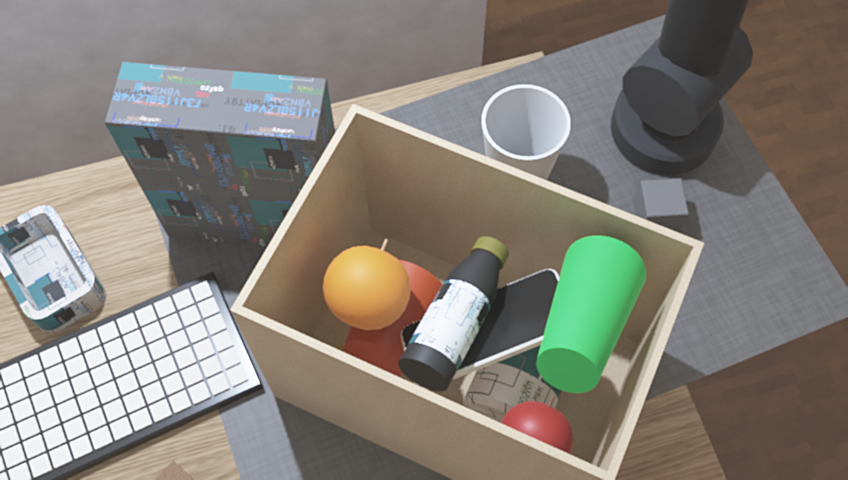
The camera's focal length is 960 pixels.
How far is pixel x=709, y=429 located from the bottle @ x=454, y=317? [mm] Number only.
Answer: 895
What's the camera's distance to the cup @ x=525, y=128? [mm] Number only.
Answer: 977
Given 400 millimeters, is the bottle @ x=454, y=317 nearer the camera than that? (yes/no)
Answer: no
If I'm looking through this camera, how far away is the box @ x=219, y=146? [mm] Number only.
Answer: 803
